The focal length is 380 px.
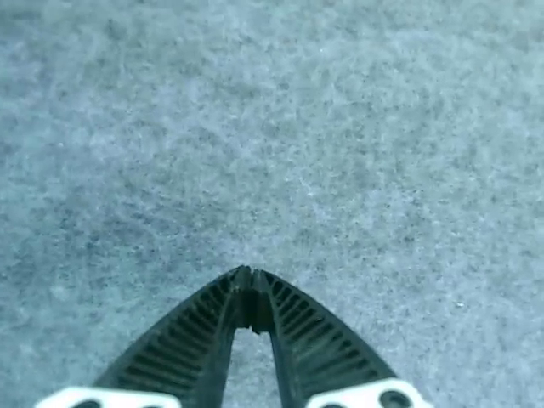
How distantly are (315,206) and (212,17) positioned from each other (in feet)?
0.271

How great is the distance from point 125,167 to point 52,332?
0.195 ft

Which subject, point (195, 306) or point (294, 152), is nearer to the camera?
point (195, 306)

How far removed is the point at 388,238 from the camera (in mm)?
145

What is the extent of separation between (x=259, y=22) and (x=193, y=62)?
0.031 m

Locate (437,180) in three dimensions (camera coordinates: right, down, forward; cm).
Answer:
(6.1, -0.9, 15.0)

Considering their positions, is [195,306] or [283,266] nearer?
[195,306]

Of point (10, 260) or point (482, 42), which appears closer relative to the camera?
point (10, 260)

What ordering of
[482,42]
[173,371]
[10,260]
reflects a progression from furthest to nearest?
[482,42], [10,260], [173,371]

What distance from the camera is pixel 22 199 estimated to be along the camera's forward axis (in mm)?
131

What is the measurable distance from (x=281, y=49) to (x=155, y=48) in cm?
4.7

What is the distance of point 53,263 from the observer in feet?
0.423

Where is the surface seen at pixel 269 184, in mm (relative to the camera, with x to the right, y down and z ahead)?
(-4, -7, 142)

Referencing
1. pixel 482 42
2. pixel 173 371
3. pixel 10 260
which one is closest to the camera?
pixel 173 371

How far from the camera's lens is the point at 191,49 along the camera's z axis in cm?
14.5

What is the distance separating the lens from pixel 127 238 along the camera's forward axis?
0.133 meters

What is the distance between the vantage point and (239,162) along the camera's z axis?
0.464 ft

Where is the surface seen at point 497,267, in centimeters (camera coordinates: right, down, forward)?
(8.4, 2.4, 14.9)

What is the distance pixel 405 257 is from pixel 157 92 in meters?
0.111

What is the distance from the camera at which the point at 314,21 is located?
0.153 m

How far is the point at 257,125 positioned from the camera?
0.473 feet

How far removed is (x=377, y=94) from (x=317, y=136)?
3.0 centimetres

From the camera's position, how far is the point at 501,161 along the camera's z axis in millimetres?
155
